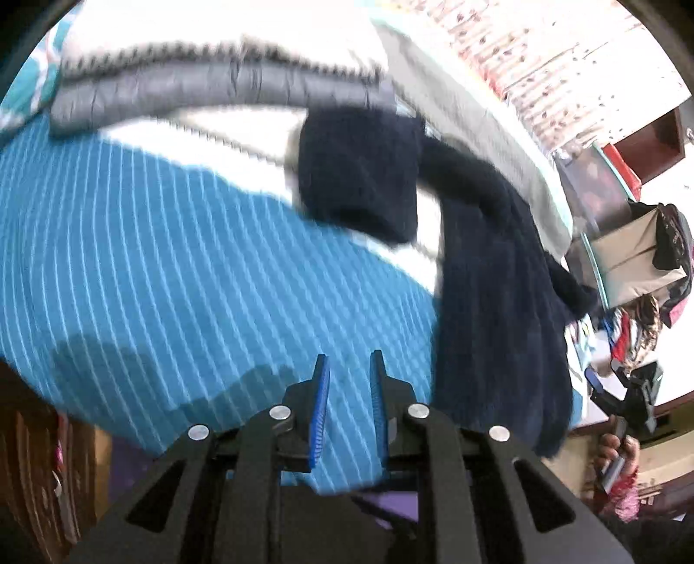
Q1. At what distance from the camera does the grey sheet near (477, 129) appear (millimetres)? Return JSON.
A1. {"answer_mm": 523}

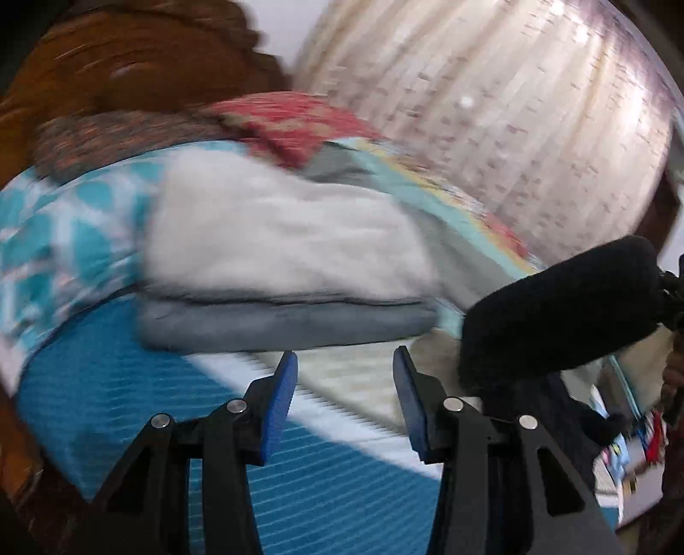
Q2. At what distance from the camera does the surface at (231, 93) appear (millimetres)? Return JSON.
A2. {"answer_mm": 623}

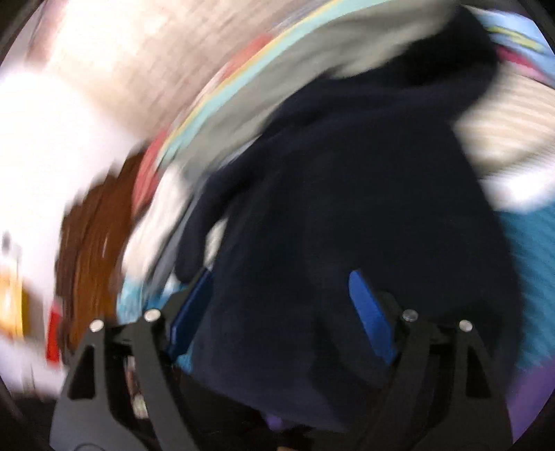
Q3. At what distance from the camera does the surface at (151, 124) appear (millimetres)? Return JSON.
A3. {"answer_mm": 1320}

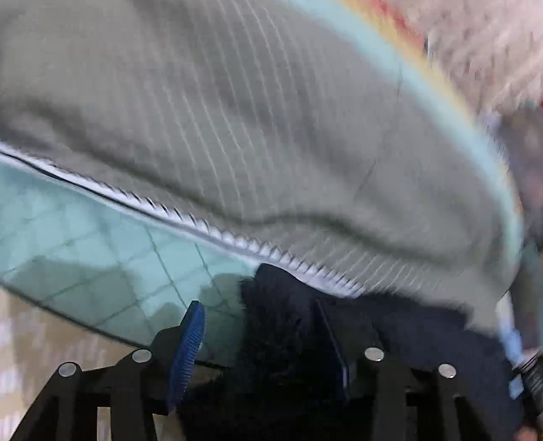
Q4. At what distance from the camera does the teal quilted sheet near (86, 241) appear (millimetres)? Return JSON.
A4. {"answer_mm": 139}

